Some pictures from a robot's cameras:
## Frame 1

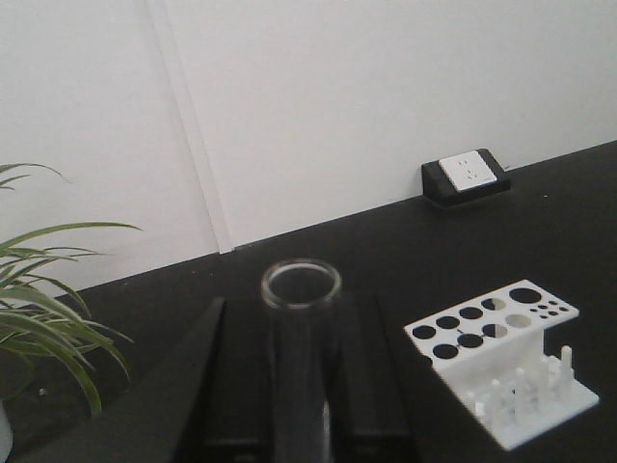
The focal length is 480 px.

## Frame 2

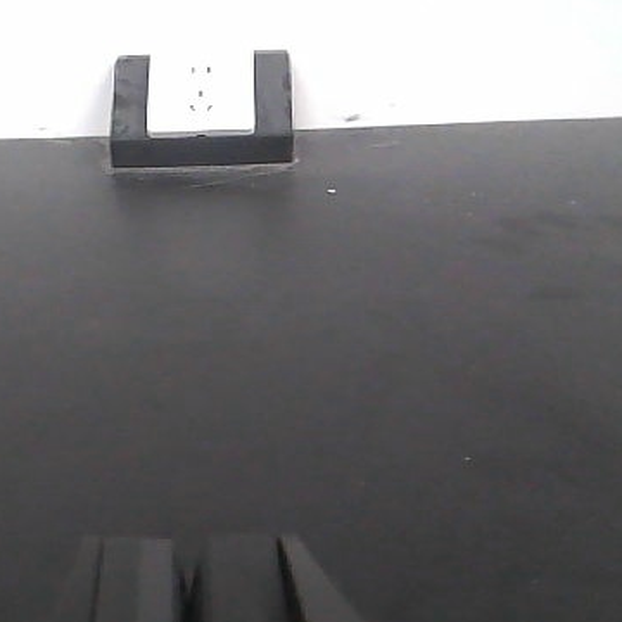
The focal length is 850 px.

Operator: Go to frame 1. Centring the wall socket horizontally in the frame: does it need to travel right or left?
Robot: Left.
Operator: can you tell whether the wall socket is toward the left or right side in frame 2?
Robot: Left.
